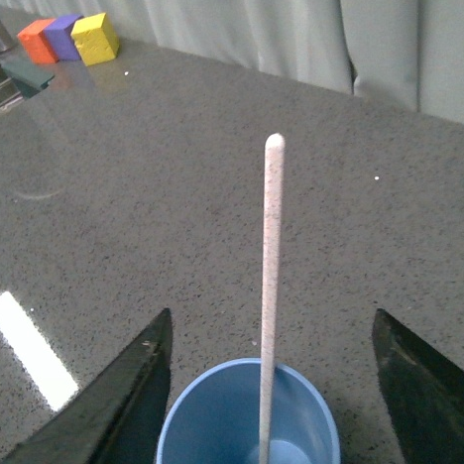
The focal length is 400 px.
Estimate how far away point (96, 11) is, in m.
0.788
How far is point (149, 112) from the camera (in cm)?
57.3
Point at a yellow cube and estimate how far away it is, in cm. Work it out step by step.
Pixel: (92, 33)
Edges: (76, 48), (113, 31)
Size in pixels = sqrt((113 - 76)**2 + (48 - 31)**2) = 41 px
Real size ~ 7.3 cm
Distance = focal length * real size / size in pixels = 400 * 7.3 / 41 = 71.2 cm
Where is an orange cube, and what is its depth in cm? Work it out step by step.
Pixel: (31, 37)
Edges: (35, 21), (39, 62)
Size in pixels = sqrt((39 - 35)**2 + (62 - 21)**2) = 41 px
Real size ~ 7.7 cm
Distance = focal length * real size / size in pixels = 400 * 7.7 / 41 = 75.1 cm
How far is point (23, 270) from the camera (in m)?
0.423
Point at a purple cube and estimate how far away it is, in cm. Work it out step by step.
Pixel: (58, 32)
Edges: (62, 16), (62, 59)
Size in pixels = 59 - 16 = 43 px
Real size ~ 7.7 cm
Distance = focal length * real size / size in pixels = 400 * 7.7 / 43 = 71.6 cm
